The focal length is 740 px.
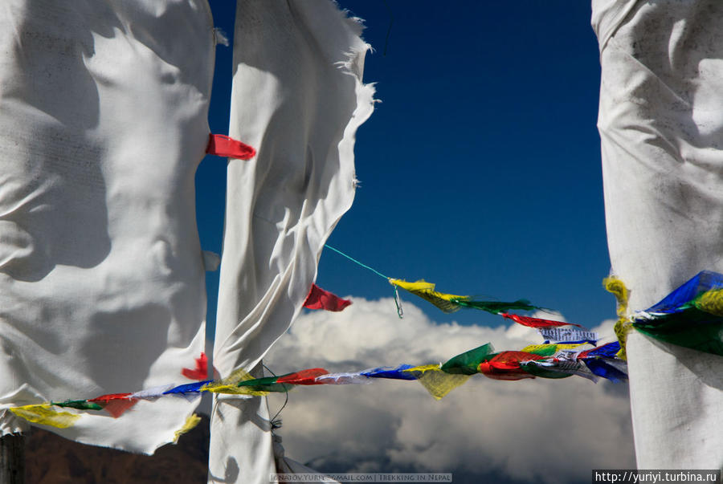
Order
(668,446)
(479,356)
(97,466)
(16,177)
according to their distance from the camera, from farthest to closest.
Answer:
(97,466), (16,177), (479,356), (668,446)

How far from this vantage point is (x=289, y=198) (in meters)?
4.04

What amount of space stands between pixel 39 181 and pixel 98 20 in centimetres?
88

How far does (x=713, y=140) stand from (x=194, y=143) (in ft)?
8.19

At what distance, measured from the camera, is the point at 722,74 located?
95.5 inches

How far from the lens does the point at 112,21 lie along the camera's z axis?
378 cm

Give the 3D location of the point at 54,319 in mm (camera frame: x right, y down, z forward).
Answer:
(-1460, 370, 3537)

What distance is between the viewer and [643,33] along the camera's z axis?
2.42 meters

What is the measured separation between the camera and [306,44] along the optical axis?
416cm

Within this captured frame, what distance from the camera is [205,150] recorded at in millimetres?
3955

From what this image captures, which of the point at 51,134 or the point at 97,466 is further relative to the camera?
the point at 97,466

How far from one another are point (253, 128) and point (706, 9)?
229 centimetres

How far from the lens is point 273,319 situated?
12.7 ft

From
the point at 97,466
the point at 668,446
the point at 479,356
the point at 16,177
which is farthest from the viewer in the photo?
the point at 97,466

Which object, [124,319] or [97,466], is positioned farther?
[97,466]

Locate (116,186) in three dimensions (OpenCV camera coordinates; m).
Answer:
(-1.22, -0.28, 3.70)

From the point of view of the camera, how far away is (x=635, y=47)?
7.97 ft

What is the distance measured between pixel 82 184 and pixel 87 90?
481 millimetres

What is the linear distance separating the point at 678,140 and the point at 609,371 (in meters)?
0.83

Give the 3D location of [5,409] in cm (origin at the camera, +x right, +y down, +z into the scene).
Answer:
(-165, 78, 345)

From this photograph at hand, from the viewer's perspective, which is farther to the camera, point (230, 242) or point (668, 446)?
point (230, 242)

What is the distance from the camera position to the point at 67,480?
872cm

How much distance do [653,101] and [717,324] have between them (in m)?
0.74
